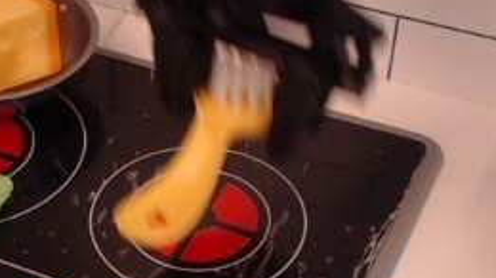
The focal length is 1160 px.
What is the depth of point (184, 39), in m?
0.453
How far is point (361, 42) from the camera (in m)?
0.414
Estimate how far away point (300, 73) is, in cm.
42.7
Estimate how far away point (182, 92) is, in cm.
47.5
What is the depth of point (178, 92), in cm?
47.2
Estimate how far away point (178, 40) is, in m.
0.450
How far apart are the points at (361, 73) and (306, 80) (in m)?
0.021
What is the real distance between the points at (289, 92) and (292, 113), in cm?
1.0
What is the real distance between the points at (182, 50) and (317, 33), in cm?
5.6
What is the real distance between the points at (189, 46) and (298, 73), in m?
0.055
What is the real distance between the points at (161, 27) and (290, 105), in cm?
6.0
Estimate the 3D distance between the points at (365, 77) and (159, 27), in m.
0.083
